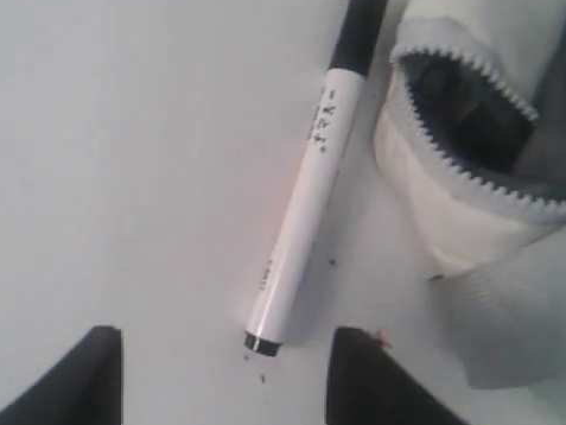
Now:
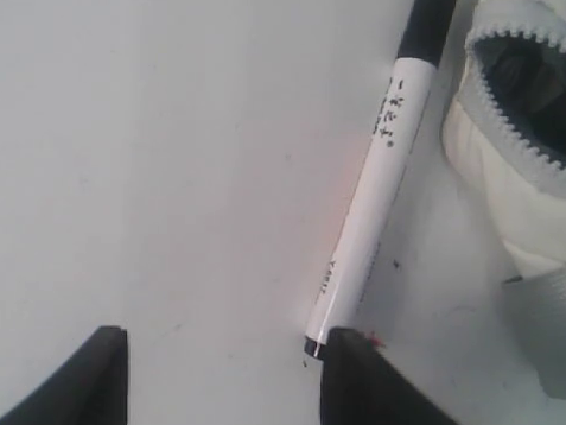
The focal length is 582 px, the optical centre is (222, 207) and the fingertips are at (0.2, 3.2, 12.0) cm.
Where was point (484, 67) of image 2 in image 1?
[409, 80]
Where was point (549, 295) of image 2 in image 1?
[469, 292]
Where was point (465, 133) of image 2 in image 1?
[392, 141]
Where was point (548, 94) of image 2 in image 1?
[467, 106]
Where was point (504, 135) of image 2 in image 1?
[424, 145]
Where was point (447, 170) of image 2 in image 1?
[377, 174]
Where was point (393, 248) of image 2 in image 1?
[328, 248]
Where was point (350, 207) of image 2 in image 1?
[287, 209]
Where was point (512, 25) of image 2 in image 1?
[430, 43]
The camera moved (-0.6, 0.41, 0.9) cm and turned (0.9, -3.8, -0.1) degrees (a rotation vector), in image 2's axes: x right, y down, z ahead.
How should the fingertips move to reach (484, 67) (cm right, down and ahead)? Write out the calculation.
Match in image 1: (409, 80)
Lens distortion: small
With the camera's turn undone = (409, 80) rotated by (-0.9, 3.8, 0.1) degrees = (452, 87)
Disparity in x = 452 − 484 = -32 px
Pixels from centre = 452 − 222 = 230 px
Depth = (focal length × move right − pixels from centre × move ahead) ÷ disparity = (582 × (-0.6) − 230 × 0.9) ÷ (-32) = (-349.2 − 207) ÷ (-32) = -556.2 ÷ (-32) = 17.4 cm
Right of the camera ≈ 7.7 cm
Down from the camera ≈ -4.1 cm
Offset = (right, down, depth) − fingertips = (7.7, -4.1, 17.4) − (0.2, 3.2, 12.0) = (7.5, -7.3, 5.4) cm
Between the fingers? no
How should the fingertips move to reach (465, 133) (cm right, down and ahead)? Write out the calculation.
Match in image 1: (392, 141)
Lens distortion: small
With the camera's turn undone = (392, 141) rotated by (-0.9, 3.8, 0.1) degrees = (435, 149)
Disparity in x = 435 − 465 = -30 px
Pixels from centre = 435 − 222 = 213 px
Depth = (focal length × move right − pixels from centre × move ahead) ÷ disparity = (582 × (-0.6) − 213 × 0.9) ÷ (-30) = (-349.2 − 191.7) ÷ (-30) = -540.9 ÷ (-30) = 18.0 cm
Right of the camera = (x − centre x) × depth ÷ focal length = (465 − 222) × 18.0 ÷ 582 = 7.5 cm
Down from the camera = (y − centre y) × depth ÷ focal length = (133 − 207) × 18.0 ÷ 582 = -2.3 cm
Offset = (right, down, depth) − fingertips = (7.5, -2.3, 18.0) − (0.2, 3.2, 12.0) = (7.3, -5.5, 6.0) cm
Between the fingers? no
